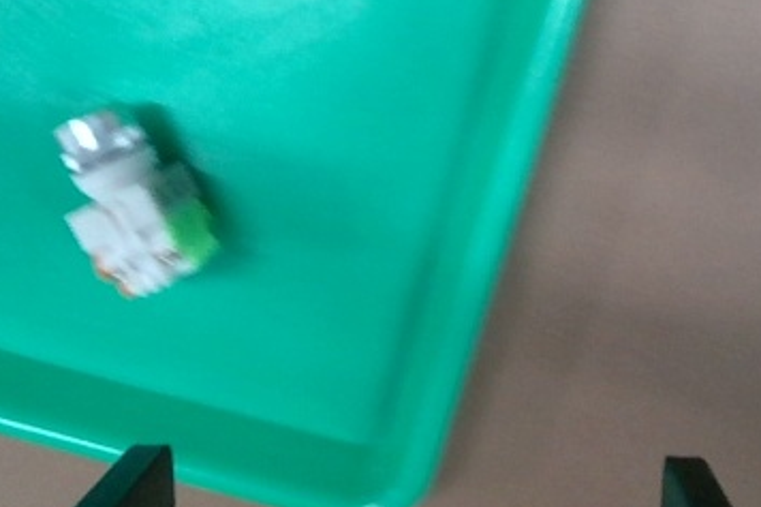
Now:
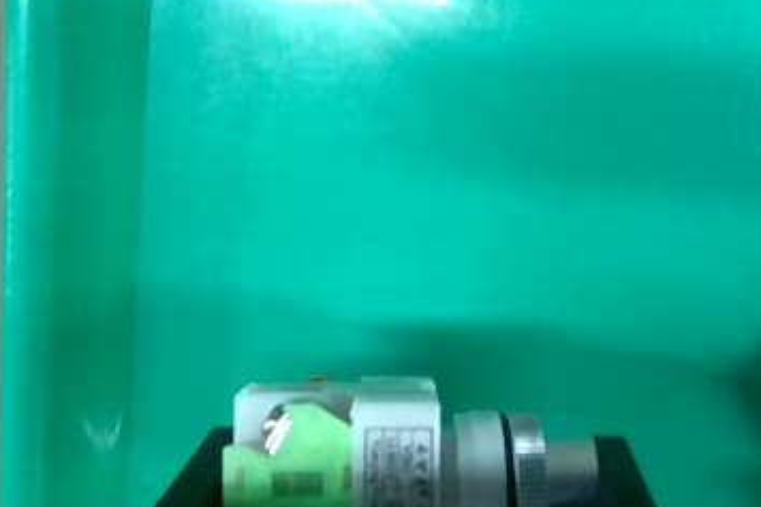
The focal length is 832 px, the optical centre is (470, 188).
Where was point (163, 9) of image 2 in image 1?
out of view
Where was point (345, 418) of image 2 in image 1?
out of view
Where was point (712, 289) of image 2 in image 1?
[29, 56]
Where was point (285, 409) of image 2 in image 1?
out of view
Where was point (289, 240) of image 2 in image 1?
out of view
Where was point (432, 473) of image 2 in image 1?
out of view
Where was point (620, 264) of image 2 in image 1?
out of view
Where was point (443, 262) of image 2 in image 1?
out of view
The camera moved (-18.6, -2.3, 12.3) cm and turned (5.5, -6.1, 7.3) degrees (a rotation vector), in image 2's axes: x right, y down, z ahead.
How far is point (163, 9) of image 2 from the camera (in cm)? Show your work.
Same point in image 1: out of view, so can't triangulate
Depth by eye ≈ 19.1 cm
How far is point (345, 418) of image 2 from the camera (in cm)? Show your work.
Same point in image 1: out of view, so can't triangulate
Depth by eye ≈ 13.5 cm
